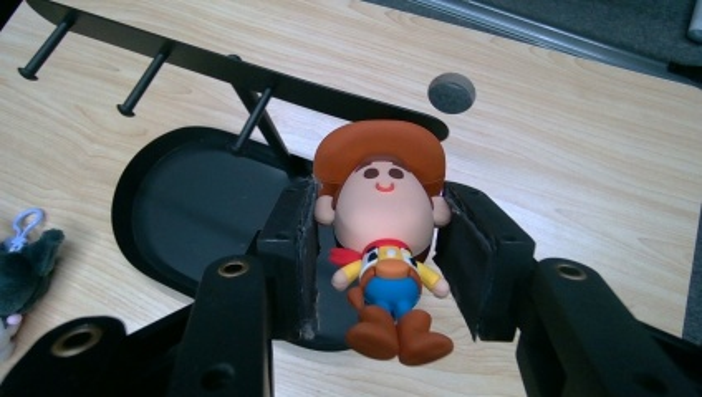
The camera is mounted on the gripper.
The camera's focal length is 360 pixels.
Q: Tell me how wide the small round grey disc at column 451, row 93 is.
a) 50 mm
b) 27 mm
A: a)
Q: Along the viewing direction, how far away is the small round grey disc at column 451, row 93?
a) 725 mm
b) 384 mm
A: b)
